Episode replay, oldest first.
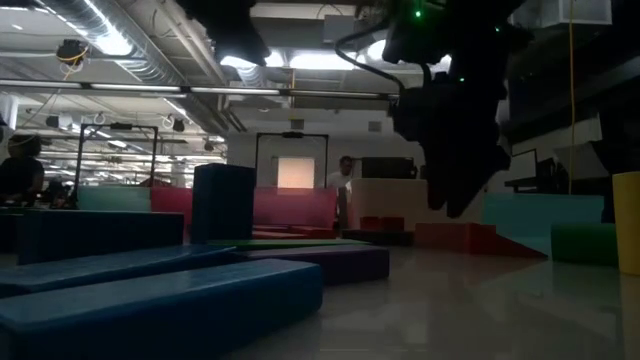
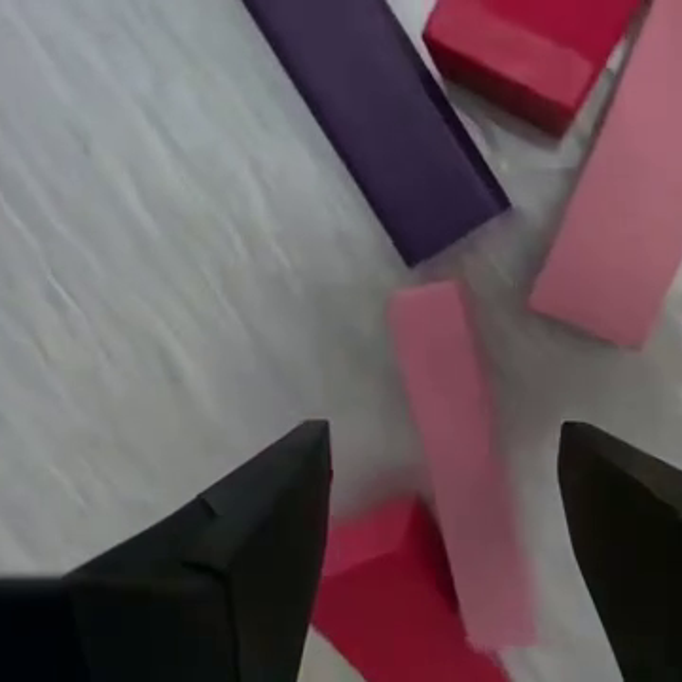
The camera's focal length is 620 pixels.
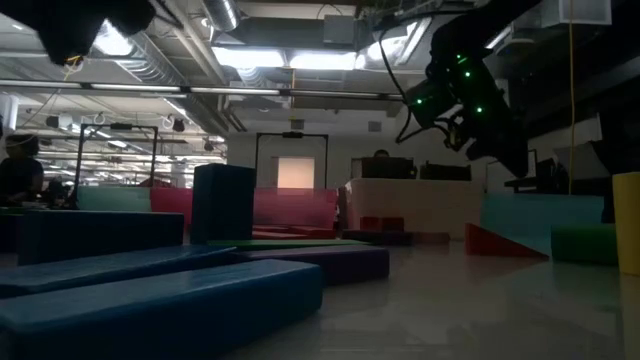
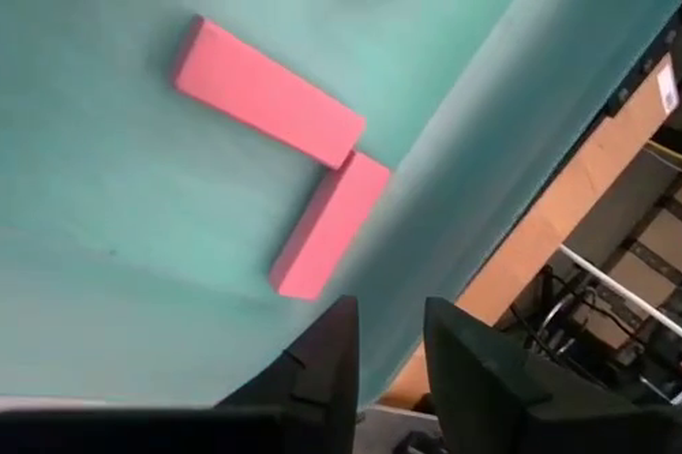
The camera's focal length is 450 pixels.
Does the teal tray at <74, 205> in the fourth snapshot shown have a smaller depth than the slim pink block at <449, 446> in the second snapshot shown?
Nope.

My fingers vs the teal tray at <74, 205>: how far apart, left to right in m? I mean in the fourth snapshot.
0.107 m left.

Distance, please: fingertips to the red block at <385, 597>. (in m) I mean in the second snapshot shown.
0.049 m.

